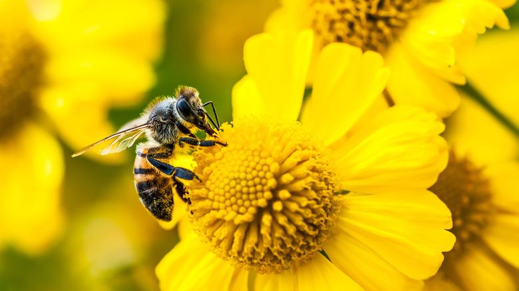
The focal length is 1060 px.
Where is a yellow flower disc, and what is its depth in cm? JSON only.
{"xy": [264, 195], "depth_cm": 9.9}
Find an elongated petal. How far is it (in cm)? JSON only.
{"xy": [401, 228], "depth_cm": 9.9}
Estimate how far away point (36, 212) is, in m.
0.13
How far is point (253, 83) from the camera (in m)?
0.11
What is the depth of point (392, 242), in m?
0.10
